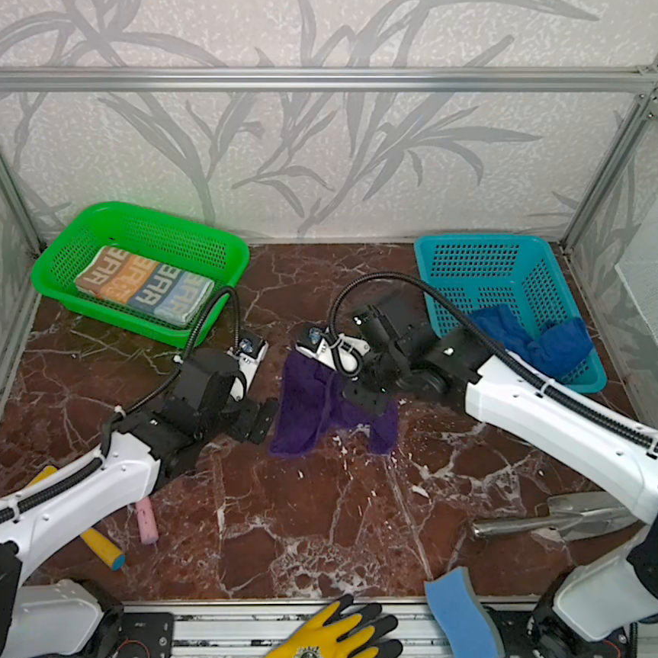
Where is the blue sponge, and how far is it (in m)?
(470, 629), 0.731 m
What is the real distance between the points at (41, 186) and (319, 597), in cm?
92.7
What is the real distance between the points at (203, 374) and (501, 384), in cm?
31.8
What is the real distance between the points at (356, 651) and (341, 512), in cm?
19.1
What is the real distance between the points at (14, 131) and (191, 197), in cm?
35.8
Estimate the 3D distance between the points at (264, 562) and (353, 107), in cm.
78.5
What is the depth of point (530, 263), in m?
1.116
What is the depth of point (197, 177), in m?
1.153
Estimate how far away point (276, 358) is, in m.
1.050
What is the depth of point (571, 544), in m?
0.842
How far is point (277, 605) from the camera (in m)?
0.800
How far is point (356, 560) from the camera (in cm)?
82.6
